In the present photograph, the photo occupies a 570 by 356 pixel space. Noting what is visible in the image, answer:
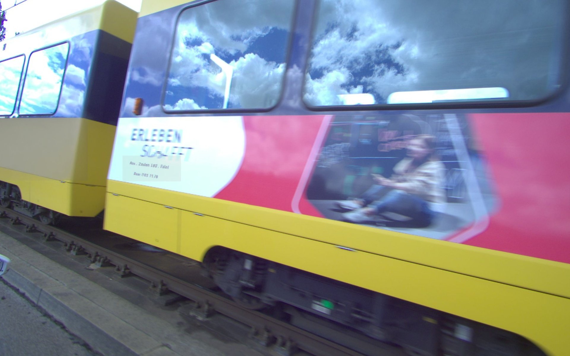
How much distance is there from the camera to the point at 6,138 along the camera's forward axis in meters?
5.21

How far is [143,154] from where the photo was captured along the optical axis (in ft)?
10.3

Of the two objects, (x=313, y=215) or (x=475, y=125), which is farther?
(x=313, y=215)

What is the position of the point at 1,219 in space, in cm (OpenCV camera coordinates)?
(-585, 82, 606)

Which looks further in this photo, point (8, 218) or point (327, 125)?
point (8, 218)

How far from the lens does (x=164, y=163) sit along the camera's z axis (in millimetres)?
2945

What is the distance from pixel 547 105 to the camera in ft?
4.90

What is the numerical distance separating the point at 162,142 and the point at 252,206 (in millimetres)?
1331

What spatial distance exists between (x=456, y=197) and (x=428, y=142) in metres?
0.35

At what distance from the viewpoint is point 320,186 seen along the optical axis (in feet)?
6.74

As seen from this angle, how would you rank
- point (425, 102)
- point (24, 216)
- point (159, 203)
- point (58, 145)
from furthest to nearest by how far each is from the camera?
point (24, 216) > point (58, 145) > point (159, 203) > point (425, 102)

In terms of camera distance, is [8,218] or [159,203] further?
[8,218]

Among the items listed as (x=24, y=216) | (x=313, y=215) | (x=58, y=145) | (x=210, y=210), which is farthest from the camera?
(x=24, y=216)

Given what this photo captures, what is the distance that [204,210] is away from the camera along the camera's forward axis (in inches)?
102

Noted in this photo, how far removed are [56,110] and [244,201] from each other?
3784 mm

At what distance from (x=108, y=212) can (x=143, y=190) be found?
722mm

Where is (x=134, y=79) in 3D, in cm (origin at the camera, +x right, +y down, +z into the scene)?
(-173, -109, 340)

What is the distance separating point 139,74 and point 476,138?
3.34 metres

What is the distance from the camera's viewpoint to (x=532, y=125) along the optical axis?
1515 millimetres

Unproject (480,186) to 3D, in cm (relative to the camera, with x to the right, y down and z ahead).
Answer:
(108, 5, 162)

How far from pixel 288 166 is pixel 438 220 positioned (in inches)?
41.8

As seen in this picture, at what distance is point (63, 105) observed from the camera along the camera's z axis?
14.0 feet

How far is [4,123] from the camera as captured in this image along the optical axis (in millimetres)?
5315
